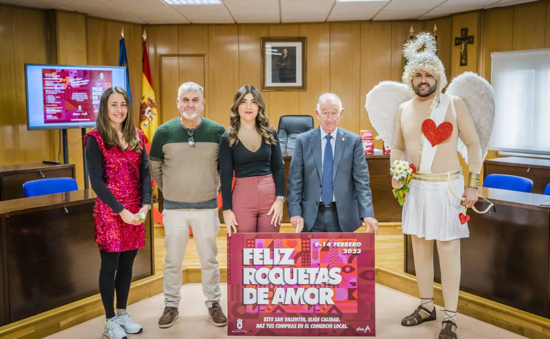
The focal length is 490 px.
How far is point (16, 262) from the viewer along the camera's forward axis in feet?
9.77

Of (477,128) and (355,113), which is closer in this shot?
(477,128)

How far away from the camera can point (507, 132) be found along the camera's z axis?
21.3ft

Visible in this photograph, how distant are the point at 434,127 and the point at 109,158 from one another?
6.10 ft

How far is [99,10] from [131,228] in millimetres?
4480

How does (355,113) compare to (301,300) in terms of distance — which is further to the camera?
(355,113)

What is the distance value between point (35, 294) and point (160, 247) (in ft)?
5.71

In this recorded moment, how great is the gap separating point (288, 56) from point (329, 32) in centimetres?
73

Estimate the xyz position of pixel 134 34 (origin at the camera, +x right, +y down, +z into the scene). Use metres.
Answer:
(-2.11, -2.03, 7.38)

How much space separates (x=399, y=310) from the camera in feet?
11.2

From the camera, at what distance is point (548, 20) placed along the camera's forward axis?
598 centimetres

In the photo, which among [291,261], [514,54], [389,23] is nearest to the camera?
[291,261]

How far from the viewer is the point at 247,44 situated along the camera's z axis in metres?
7.59

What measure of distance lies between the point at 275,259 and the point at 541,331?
1.65 m

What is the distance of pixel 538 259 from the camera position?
3.01m

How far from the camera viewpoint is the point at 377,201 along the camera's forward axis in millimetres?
5441

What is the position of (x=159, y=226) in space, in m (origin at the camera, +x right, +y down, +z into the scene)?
(-1.27, 0.63, 5.40)

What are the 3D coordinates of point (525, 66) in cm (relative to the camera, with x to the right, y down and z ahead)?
(317, -131, 622)

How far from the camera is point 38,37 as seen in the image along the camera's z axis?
619 centimetres

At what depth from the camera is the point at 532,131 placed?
245 inches

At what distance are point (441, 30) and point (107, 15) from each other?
15.6 feet

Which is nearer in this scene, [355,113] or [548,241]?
[548,241]

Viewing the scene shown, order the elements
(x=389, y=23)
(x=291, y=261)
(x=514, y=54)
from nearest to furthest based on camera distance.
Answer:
(x=291, y=261)
(x=514, y=54)
(x=389, y=23)
